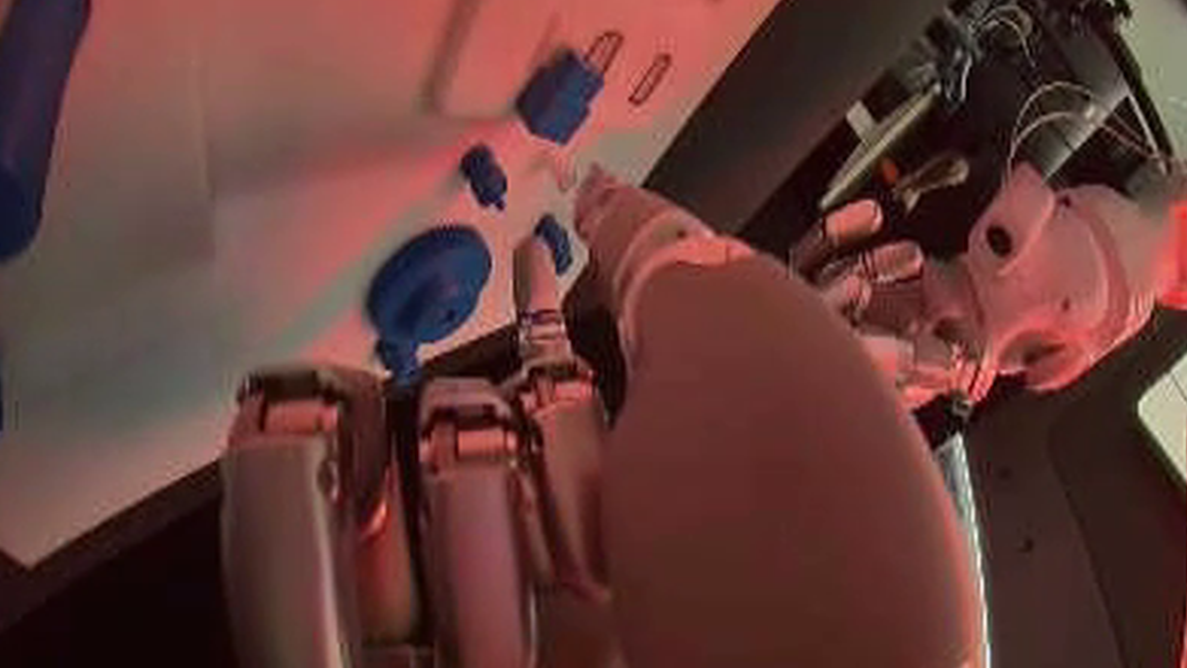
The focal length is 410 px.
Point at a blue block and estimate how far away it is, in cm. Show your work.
Location: (557, 98)
Edge pixels: (535, 132), (584, 59)
Size in pixels = √((584 − 535)² + (132 − 59)²) = 88 px
True size ≈ 2.6 cm
Depth = focal length × true size ÷ size in pixels = 410 × 2.6 ÷ 88 = 12.1 cm
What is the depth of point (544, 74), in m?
0.12
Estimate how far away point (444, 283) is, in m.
0.17
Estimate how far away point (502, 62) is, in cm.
11.0
